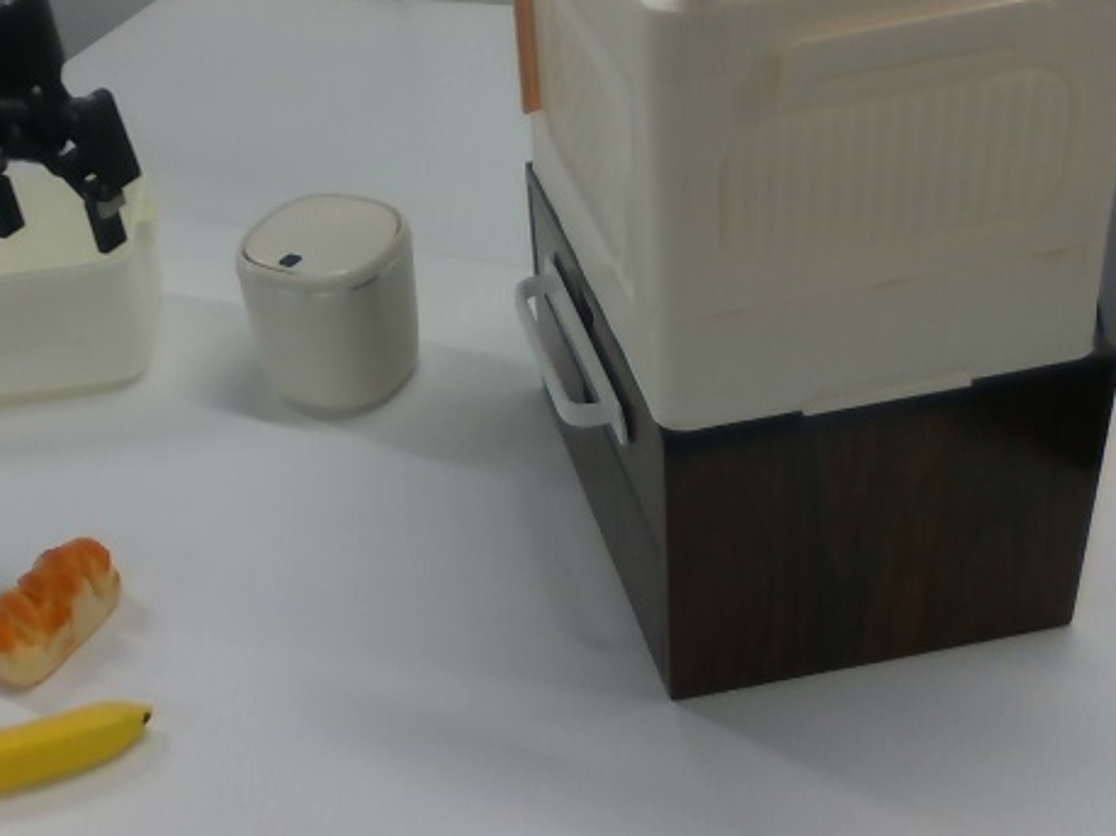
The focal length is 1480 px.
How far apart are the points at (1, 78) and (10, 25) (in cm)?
3.2
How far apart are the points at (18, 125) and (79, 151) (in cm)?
4.0
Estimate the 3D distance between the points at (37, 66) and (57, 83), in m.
0.02
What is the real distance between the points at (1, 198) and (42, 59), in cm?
12.9
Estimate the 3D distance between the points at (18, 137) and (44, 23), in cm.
7.2
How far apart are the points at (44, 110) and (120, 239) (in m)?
0.09
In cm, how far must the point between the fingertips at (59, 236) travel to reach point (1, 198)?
5.0
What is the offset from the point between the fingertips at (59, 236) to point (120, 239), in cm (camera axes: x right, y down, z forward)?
4.5, 0.3, -3.2
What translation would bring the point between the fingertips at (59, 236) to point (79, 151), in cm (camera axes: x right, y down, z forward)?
2.3, -4.9, -5.3
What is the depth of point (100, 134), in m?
0.88
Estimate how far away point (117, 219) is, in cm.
92.1
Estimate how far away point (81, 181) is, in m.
0.90
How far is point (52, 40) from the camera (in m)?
0.88
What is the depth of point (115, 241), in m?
0.92
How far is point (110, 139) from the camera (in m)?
0.89
